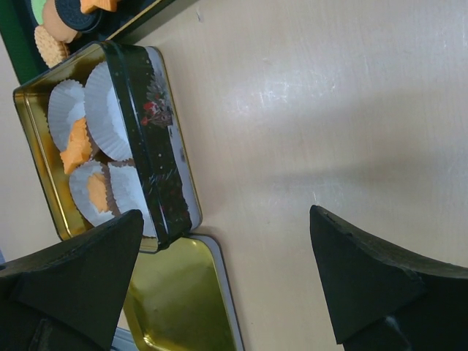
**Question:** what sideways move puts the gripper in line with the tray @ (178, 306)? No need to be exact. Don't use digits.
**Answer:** left: six centimetres

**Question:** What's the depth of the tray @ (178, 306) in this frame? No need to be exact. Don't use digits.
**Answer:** thirty-three centimetres

